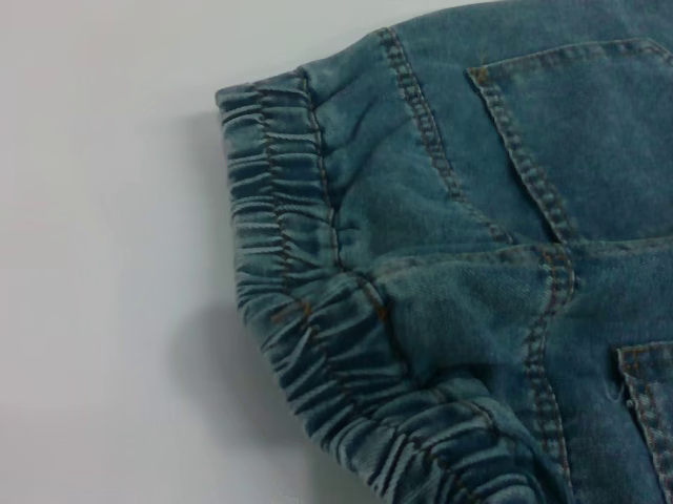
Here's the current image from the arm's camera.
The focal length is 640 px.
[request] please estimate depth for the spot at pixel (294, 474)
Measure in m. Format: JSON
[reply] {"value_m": 0.249}
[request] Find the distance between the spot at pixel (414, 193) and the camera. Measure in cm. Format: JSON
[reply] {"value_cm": 29.9}
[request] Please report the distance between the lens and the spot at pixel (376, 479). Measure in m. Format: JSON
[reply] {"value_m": 0.238}
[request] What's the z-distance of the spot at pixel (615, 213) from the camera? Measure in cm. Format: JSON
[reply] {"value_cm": 32.1}
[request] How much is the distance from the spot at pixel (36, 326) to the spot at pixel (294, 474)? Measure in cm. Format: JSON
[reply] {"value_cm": 12.0}
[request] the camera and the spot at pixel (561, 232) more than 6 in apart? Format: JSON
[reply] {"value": true}
